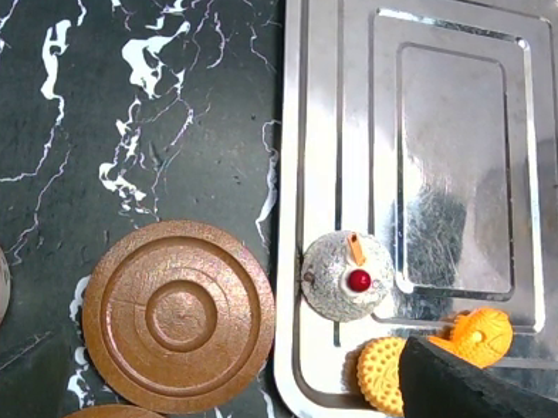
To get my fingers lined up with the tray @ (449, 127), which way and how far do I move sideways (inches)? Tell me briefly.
Close to 5.8 in right.

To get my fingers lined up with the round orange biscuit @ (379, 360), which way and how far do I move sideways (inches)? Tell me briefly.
Close to 3.4 in right.

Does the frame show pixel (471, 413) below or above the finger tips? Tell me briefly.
Pixel (471, 413) appears below the finger tips in the frame.

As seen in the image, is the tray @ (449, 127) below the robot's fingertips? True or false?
False.

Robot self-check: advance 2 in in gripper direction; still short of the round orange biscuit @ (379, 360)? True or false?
True

